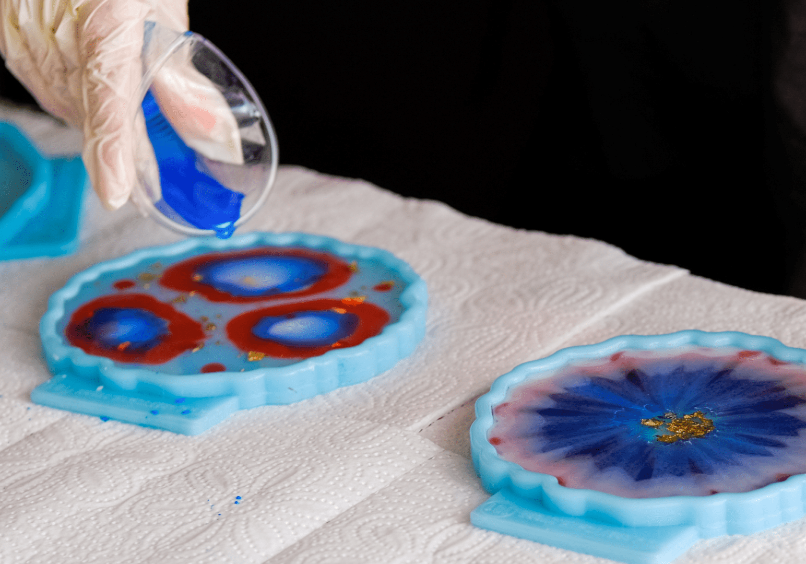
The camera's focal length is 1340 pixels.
[request] Give me the range from the camera to the light blue silicone mold located at [215, 388].
a: 7.5 inches
b: 14.0 inches
[reply] b
[request] distance camera the scalloped silicone coaster mold located at [225, 327]
a: 15.1 inches
b: 30.3 inches
[reply] a
[request] Estimate the camera's range to the clear plastic cup located at [198, 136].
a: 31.5 inches
b: 7.4 inches
c: 3.6 inches
d: 15.3 inches
[reply] d
[request] How much does the light blue silicone mold located at [215, 388] measure along its longest side?
a: 0.9 inches
b: 2.6 inches
c: 1.5 inches
d: 4.3 inches
[reply] d
[request] What is the true 3D distance from the scalloped silicone coaster mold located at [225, 327] to the clear plastic cup located at [198, 136]?
a: 1.1 inches
b: 2.2 inches
[reply] b
